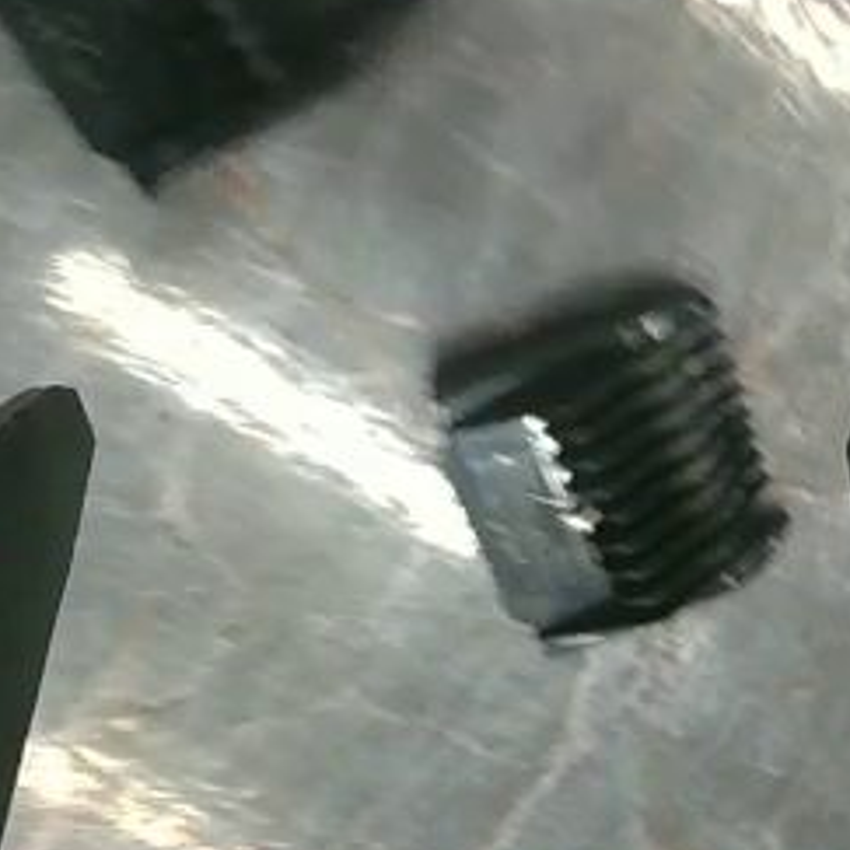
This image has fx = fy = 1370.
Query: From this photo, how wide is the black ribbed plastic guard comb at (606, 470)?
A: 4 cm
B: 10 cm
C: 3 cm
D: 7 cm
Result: A
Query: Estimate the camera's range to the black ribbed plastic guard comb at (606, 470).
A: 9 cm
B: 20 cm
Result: B
